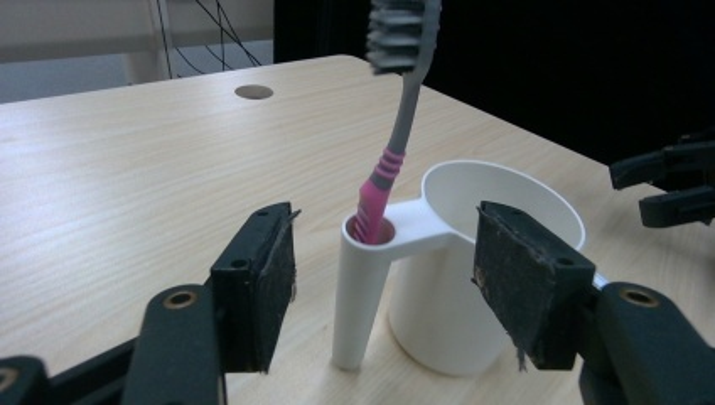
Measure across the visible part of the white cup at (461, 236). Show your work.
Physical size ≈ 11.6 cm
Edge pixels: (453, 375), (466, 161)
Apparent size = √((466 − 453)² + (375 − 161)²) = 214 px
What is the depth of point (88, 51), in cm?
127.1
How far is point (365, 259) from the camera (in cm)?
13.6
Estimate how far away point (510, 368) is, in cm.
21.0
